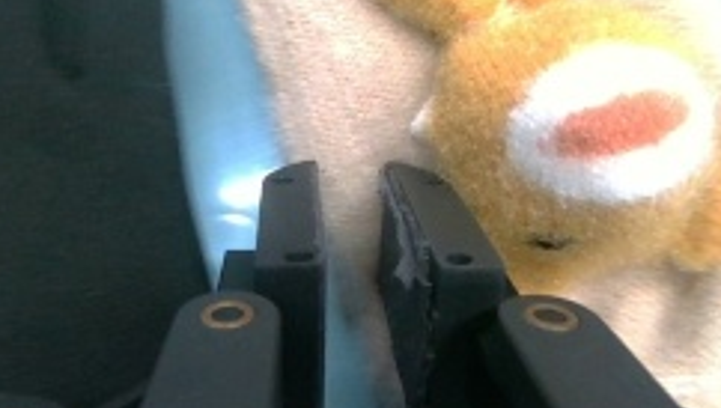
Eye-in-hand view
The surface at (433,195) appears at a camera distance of 100 millimetres.
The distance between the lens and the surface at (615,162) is 94 millimetres.
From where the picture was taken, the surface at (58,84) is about 106 millimetres away.
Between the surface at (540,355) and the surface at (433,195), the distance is 36 millimetres.
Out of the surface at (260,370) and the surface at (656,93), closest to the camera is the surface at (260,370).
